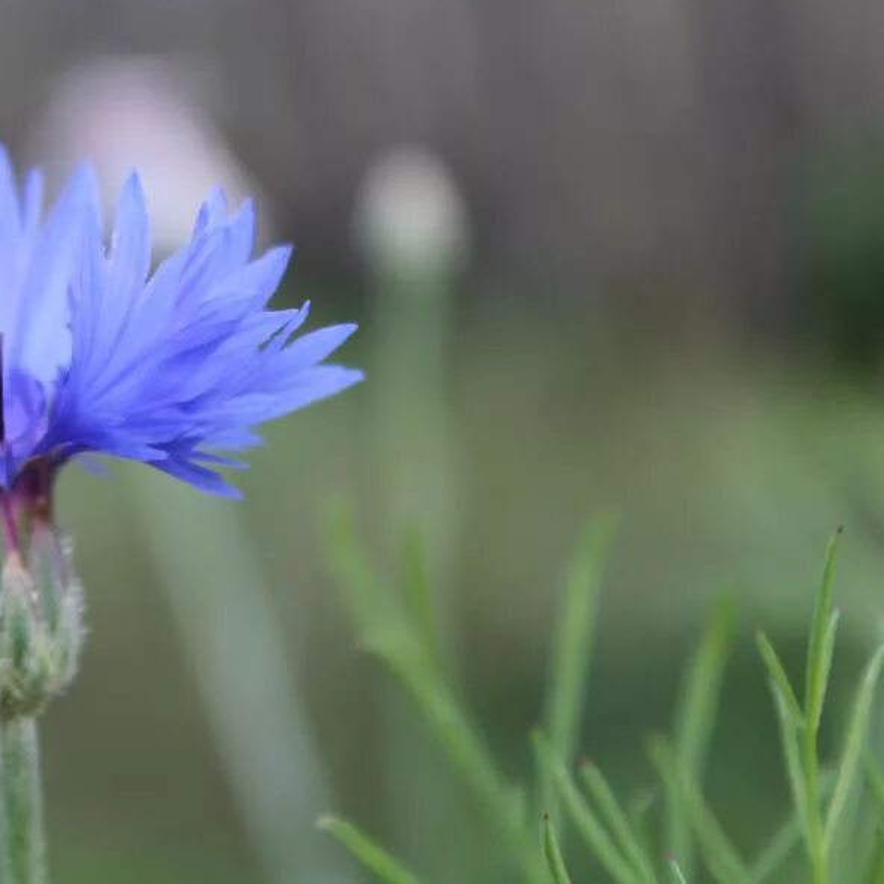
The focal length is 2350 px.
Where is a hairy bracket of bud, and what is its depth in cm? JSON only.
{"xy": [6, 620], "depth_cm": 15.5}
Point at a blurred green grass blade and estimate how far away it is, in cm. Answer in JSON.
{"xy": [427, 690], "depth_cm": 15.2}
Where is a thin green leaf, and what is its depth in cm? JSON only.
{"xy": [575, 645], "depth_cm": 16.8}
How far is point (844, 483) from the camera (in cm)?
24.9
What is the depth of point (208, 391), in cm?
14.8
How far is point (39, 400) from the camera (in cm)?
16.0
